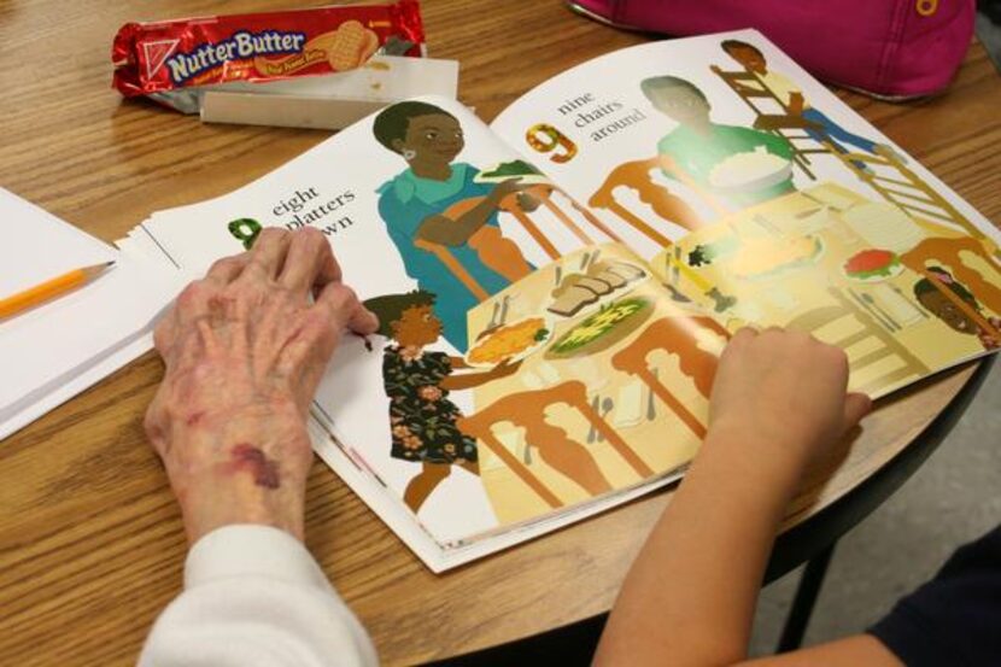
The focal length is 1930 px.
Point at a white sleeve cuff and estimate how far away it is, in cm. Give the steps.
Position in the image: (255, 609)
Opposite edges: (173, 602), (356, 619)
Span in the image = sqrt((356 - 173)^2 + (619 - 602)^2) = 184 px
Actual span ≈ 9.5 cm
Depth = focal length * actual span / span in the image = 1930 * 9.5 / 184 = 99.6 cm
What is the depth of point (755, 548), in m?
1.09
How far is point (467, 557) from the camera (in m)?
1.07
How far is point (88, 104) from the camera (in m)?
1.35
